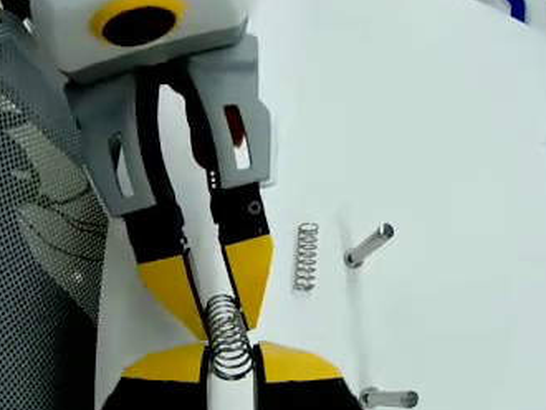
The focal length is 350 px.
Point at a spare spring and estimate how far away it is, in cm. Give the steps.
Pixel: (306, 255)
Opposite edges: (302, 292), (309, 224)
Size in pixels = √((309 - 302)² + (292 - 224)²) = 68 px
Actual size ≈ 5.3 cm
Distance from the camera = focal length × actual size / size in pixels = 350 × 5.3 / 68 = 27.3 cm
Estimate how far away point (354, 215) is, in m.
0.287
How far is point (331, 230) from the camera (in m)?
0.278
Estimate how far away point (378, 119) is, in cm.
35.1
